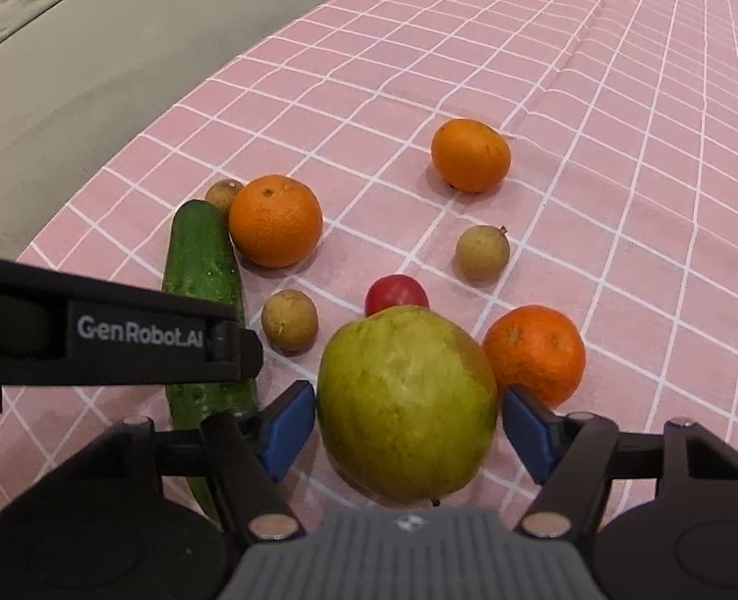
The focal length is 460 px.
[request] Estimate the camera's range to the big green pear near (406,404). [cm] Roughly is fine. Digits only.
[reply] 12
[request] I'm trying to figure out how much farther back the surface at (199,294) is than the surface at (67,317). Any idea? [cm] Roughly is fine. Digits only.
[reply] 11
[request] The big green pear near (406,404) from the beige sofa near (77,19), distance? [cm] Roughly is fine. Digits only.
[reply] 67
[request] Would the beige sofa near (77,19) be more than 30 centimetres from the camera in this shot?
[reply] Yes.
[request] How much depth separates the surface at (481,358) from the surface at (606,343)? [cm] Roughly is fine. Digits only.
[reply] 7
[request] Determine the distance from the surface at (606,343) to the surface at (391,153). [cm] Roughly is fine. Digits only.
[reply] 17
